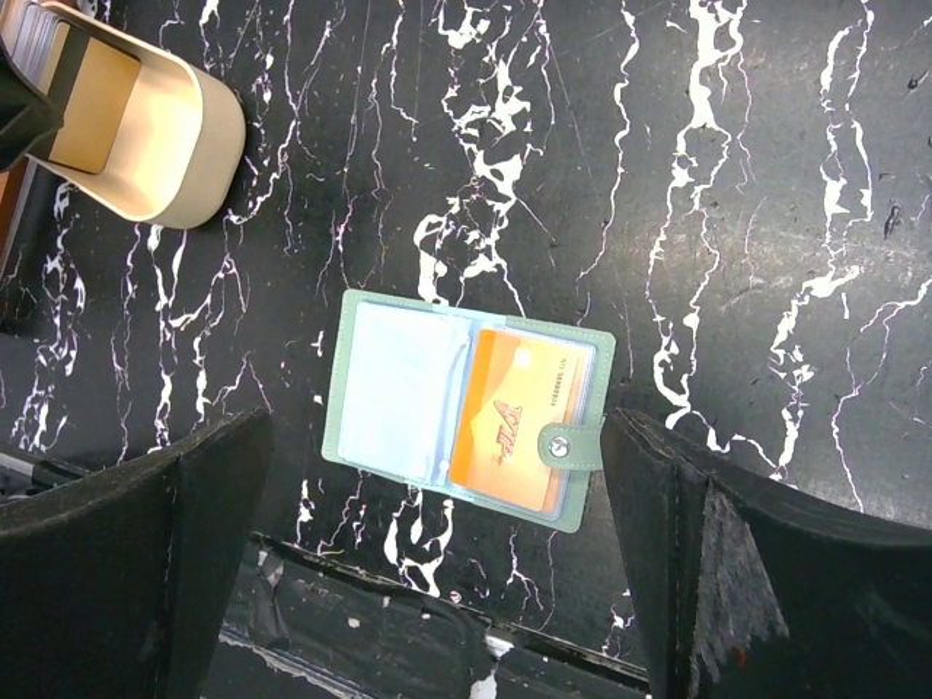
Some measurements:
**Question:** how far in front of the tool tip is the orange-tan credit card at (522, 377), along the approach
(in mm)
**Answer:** 97 millimetres.

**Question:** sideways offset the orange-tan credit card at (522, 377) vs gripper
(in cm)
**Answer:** Right: 3.8 centimetres.

